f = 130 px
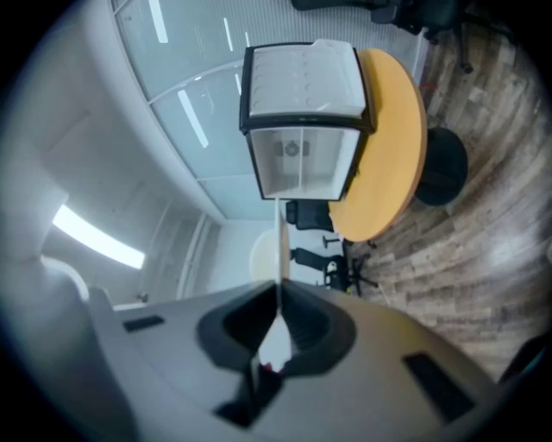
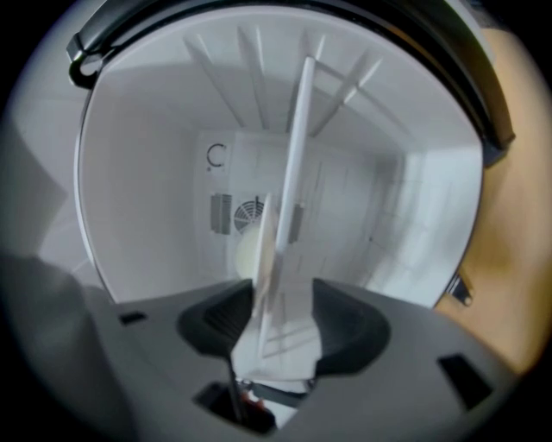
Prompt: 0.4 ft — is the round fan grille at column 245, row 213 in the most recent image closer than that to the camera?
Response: no

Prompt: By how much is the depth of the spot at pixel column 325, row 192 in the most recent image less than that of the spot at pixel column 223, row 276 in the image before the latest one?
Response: 6.0 ft

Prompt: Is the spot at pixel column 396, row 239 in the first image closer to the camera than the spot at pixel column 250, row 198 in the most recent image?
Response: no

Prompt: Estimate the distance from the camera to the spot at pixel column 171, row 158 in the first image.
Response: 4.1 ft

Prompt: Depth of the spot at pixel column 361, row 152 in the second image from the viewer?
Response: 0.7 ft

